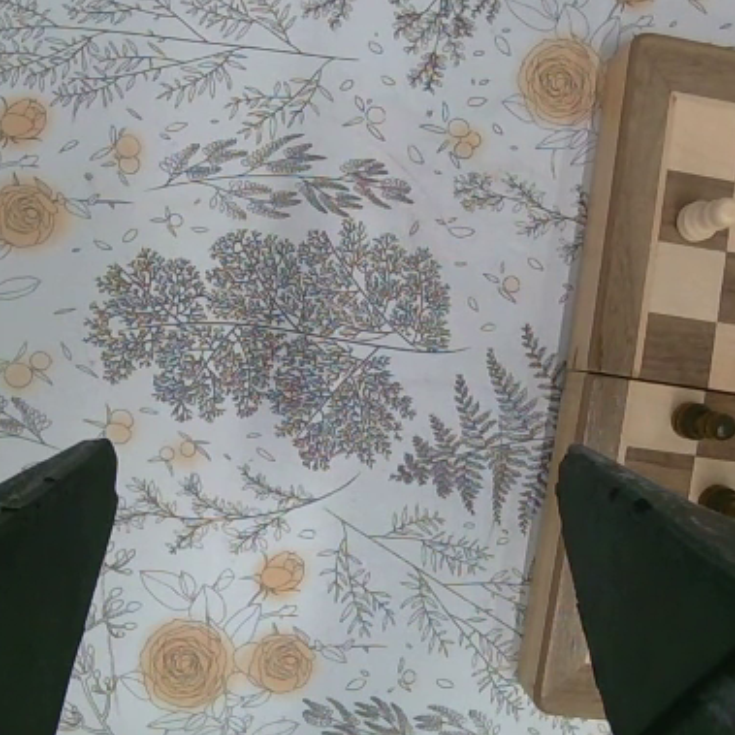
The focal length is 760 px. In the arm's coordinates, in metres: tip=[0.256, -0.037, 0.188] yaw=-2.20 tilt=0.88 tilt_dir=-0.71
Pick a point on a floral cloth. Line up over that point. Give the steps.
Floral cloth: at (262, 315)
Going straight down, the gripper lands at: (298, 407)
Offset right in the image ≈ -0.016 m
Offset up in the image ≈ 0.039 m
Image right, in the arm's axes = (cos(yaw), sin(yaw)) = (cos(-2.20), sin(-2.20)) = (-0.589, -0.808)
Image up, in the arm's axes = (-sin(yaw), cos(yaw)) = (0.808, -0.589)
Move = offset right × image right + offset up × image up = -0.016 × (-0.589, -0.808) + 0.039 × (0.808, -0.589) = (0.041, -0.010) m
Target = tip + move = (0.256, -0.037) + (0.041, -0.010) = (0.297, -0.047) m
Length of the move = √(0.041² + (-0.010)²) = 0.042 m
Already lined up (within 0.02 m)? 0.042 ≥ 0.02, so no
